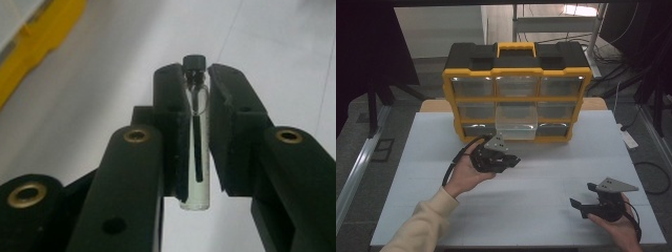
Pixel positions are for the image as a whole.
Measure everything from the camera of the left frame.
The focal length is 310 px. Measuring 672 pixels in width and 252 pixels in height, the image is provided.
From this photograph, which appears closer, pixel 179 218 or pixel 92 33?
pixel 179 218

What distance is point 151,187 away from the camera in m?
0.062

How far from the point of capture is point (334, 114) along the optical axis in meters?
0.245

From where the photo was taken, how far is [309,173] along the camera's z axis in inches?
2.54

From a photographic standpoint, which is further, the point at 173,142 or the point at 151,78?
the point at 151,78

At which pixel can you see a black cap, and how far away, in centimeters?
(194,62), 9.7 centimeters

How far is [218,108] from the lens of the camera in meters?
0.092

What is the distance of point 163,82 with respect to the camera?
99 millimetres

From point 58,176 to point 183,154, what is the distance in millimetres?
164

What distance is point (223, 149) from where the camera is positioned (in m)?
0.090

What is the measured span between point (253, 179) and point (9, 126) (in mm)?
221

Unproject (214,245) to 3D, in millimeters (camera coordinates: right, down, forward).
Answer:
(31, 79, 204)

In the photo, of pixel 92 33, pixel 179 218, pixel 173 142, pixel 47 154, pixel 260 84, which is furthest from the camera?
pixel 92 33

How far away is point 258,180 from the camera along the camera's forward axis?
8.2cm

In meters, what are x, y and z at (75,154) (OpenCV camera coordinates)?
(-0.070, 0.022, 0.236)

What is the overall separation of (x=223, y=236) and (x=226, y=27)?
18.7cm

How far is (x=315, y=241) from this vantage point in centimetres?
5.2
